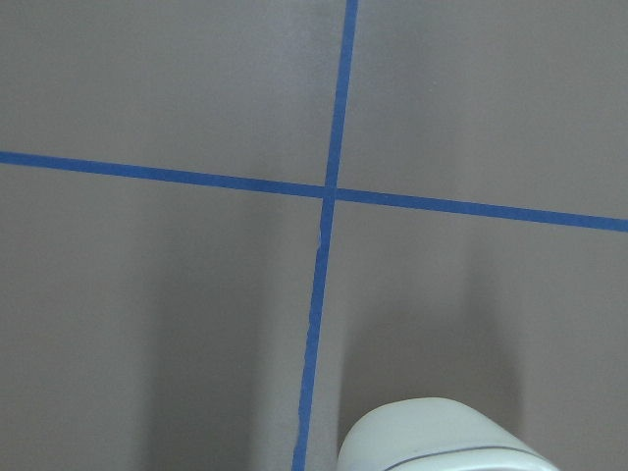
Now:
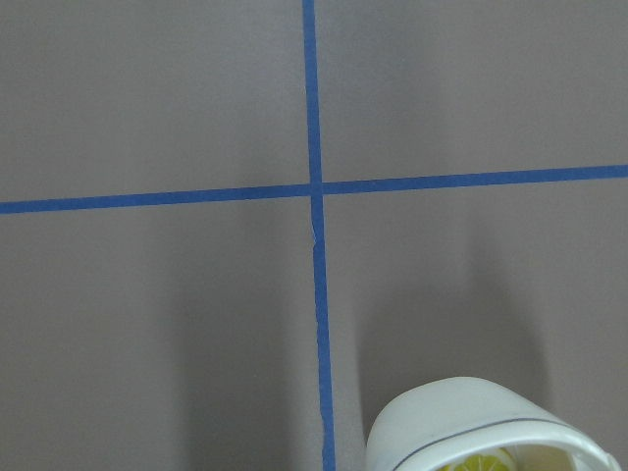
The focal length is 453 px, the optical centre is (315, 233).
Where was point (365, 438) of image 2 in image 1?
[338, 444]
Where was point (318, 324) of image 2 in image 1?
[310, 325]
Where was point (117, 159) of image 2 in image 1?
[136, 129]
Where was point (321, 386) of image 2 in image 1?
[303, 386]
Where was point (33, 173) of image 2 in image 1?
[50, 129]
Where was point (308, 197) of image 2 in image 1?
[320, 199]
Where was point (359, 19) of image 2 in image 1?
[398, 35]
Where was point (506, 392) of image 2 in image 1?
[484, 420]
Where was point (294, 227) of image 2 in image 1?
[302, 226]
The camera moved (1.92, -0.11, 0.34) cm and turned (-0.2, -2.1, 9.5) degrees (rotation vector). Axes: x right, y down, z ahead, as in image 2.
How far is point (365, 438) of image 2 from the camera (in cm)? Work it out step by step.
Same point in image 1: (338, 444)
Lens distortion: small
Without the rotation = (338, 444) rotated by (0.2, 2.1, -9.5) degrees = (389, 435)
Parallax in x = 389 - 365 = 24 px
Pixels from centre = 389 - 315 = 74 px
Depth = (focal length · move right - pixels from centre · move ahead) / parallax = (453 · 1.92 - 74 · 0.34) / 24 = (869.76 - 25.16) / 24 = 844.6 / 24 = 35.2 cm
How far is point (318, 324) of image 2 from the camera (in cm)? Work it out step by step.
Same point in image 1: (310, 325)
Lens distortion: small
Without the rotation = (310, 325) rotated by (0.2, 2.1, -9.5) degrees = (342, 322)
Parallax in x = 342 - 318 = 24 px
Pixels from centre = 342 - 315 = 27 px
Depth = (focal length · move right - pixels from centre · move ahead) / parallax = (453 · 1.92 - 27 · 0.34) / 24 = (869.76 - 9.18) / 24 = 860.58 / 24 = 35.9 cm
